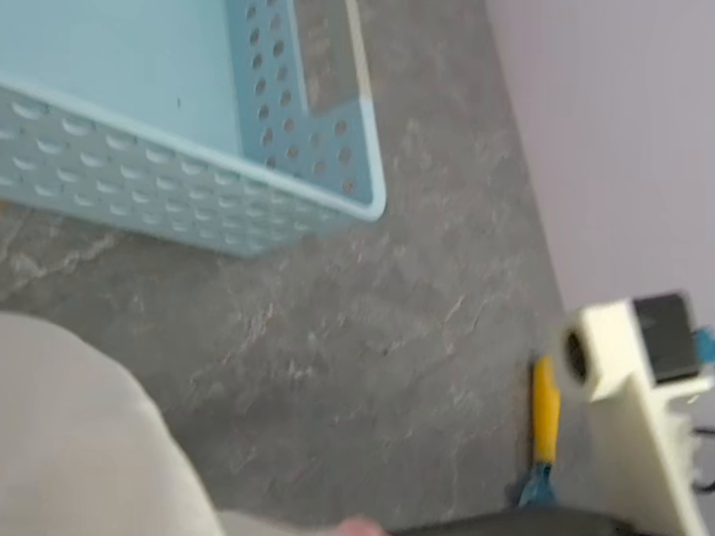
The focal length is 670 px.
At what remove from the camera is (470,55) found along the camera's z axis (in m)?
0.727

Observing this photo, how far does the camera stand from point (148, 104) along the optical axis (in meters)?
0.341

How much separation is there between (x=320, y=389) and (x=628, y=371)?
0.202m

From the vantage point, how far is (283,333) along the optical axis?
0.368 meters

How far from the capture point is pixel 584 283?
2.453 feet

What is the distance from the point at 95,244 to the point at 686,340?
0.237 metres

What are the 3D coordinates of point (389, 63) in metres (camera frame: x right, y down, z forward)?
(0.029, -0.155, 0.566)

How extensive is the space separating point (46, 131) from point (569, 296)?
0.638 meters

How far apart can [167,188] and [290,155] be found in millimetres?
105

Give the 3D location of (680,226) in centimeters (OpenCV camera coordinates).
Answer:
(34.2, -3.9, 69.1)

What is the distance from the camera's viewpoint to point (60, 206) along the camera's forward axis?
0.275m

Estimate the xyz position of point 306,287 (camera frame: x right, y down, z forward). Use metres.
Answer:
(-0.028, 0.012, 0.395)

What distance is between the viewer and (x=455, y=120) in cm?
64.4

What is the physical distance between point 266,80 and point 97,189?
0.143 metres

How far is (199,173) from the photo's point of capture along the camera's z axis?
256 mm

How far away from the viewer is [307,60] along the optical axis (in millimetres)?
369

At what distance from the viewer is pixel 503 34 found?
0.835 metres

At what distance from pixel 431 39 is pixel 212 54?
31.9cm
